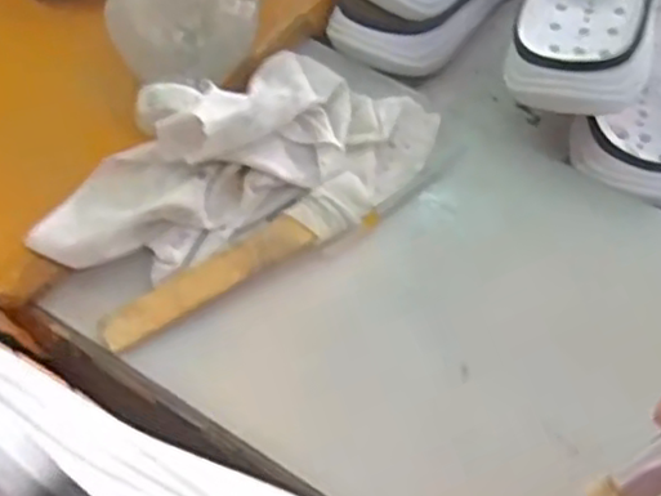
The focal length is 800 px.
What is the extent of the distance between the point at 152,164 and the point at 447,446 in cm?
22.7

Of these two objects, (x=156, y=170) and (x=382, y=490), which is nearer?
(x=382, y=490)

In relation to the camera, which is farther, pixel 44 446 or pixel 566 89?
pixel 566 89

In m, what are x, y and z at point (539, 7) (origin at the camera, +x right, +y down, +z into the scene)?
(0.146, -0.169, 0.530)

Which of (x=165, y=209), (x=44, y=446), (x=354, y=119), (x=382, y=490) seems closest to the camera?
(x=44, y=446)

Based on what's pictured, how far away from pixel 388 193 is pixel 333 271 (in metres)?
0.07

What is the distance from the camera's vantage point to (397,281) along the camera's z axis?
46.5 cm

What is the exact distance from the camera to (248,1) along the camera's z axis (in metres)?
0.50

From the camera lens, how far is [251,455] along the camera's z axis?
42.9 centimetres

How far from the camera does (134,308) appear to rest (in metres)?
0.46

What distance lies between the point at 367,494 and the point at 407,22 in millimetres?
317

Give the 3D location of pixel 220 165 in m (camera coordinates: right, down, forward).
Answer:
(-0.062, -0.050, 0.486)

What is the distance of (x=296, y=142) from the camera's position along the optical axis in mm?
501

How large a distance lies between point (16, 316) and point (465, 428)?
0.25 meters

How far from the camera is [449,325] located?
0.45m

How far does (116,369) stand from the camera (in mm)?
456

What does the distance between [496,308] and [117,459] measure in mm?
255

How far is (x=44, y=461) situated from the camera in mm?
267

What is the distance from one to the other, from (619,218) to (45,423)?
35.4 cm

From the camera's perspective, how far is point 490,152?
1.719 feet

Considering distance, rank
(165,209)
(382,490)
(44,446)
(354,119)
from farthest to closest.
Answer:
(354,119), (165,209), (382,490), (44,446)

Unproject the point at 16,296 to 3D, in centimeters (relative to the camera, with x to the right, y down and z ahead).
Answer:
(-16.2, 2.3, 46.5)

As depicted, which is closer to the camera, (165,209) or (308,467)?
(308,467)
